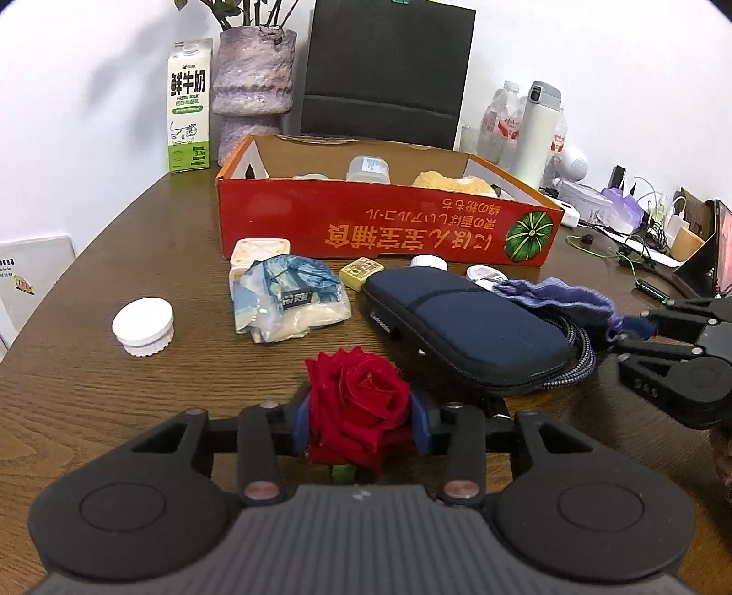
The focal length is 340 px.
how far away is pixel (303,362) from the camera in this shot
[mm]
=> About 193 millimeters.
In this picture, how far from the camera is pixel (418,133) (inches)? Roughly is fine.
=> It's about 20 inches away.
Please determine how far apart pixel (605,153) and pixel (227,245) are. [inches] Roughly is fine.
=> Approximately 36 inches.
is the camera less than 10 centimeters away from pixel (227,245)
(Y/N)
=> N
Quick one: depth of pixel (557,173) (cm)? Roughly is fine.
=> Approximately 65 centimeters.
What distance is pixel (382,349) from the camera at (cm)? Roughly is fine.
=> Pixel (382,349) sits about 21 centimeters away.
